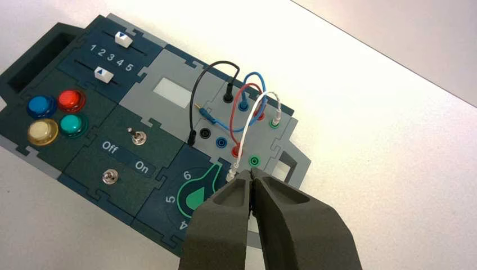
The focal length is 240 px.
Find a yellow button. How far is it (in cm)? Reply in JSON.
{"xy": [44, 127], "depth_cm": 27.3}
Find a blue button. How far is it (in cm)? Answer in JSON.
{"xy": [42, 103], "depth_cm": 28.1}
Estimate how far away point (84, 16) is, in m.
0.437
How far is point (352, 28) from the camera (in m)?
0.476
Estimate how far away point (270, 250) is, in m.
0.102
